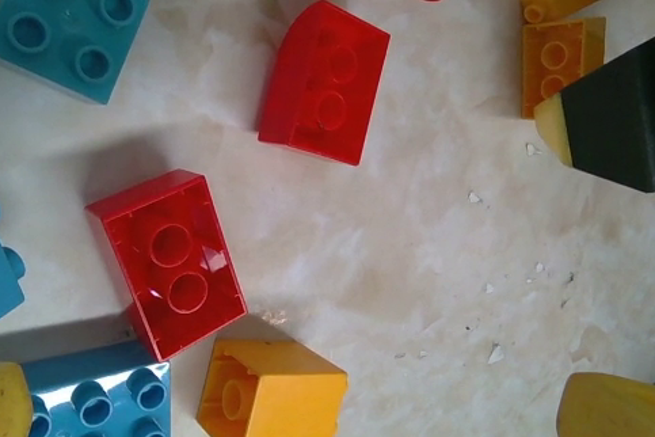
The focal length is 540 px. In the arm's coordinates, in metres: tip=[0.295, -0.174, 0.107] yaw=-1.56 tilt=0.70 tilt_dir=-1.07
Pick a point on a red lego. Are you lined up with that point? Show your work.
Red lego: pixel (167, 261)
Going straight down, the gripper lands at: (141, 288)
Error right in the image: about 0.007 m
Error up in the image: about 0.007 m
Image right, in the arm's axes = (cos(yaw), sin(yaw)) = (cos(-1.56), sin(-1.56)) = (0.011, -1.000)
Image up, in the arm's axes = (-sin(yaw), cos(yaw)) = (1.000, 0.011)
Move = error right * image right + error up * image up = 0.007 * (0.011, -1.000) + 0.007 * (1.000, 0.011) = (0.007, -0.007) m
Goal = tip + move = (0.295, -0.174) + (0.007, -0.007) = (0.302, -0.181) m
Distance to move = sqrt(0.007^2 + (-0.007)^2) = 0.010 m
Lined up (within 0.02 m)? 0.010 < 0.02, so yes
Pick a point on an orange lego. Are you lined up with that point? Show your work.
Orange lego: pixel (273, 398)
Going straight down, the gripper lands at: (141, 288)
Error right in the image: about 0.038 m
Error up in the image: about -0.041 m
Image right, in the arm's axes = (cos(yaw), sin(yaw)) = (cos(-1.56), sin(-1.56)) = (0.011, -1.000)
Image up, in the arm's axes = (-sin(yaw), cos(yaw)) = (1.000, 0.011)
Move = error right * image right + error up * image up = 0.038 * (0.011, -1.000) + (-0.041) * (1.000, 0.011) = (-0.041, -0.038) m
Goal = tip + move = (0.295, -0.174) + (-0.041, -0.038) = (0.254, -0.212) m
Distance to move = sqrt((-0.041)^2 + (-0.038)^2) = 0.056 m
Lined up (within 0.02 m)? 0.056 >= 0.02, so no
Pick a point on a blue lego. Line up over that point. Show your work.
Blue lego: pixel (91, 426)
Going straight down, the gripper lands at: (141, 288)
Error right in the image: about -0.017 m
Error up in the image: about -0.036 m
Image right, in the arm's axes = (cos(yaw), sin(yaw)) = (cos(-1.56), sin(-1.56)) = (0.011, -1.000)
Image up, in the arm's axes = (-sin(yaw), cos(yaw)) = (1.000, 0.011)
Move = error right * image right + error up * image up = -0.017 * (0.011, -1.000) + (-0.036) * (1.000, 0.011) = (-0.036, 0.017) m
Goal = tip + move = (0.295, -0.174) + (-0.036, 0.017) = (0.259, -0.157) m
Distance to move = sqrt((-0.036)^2 + 0.017^2) = 0.040 m
Lined up already (within 0.02 m)? 0.040 >= 0.02, so no
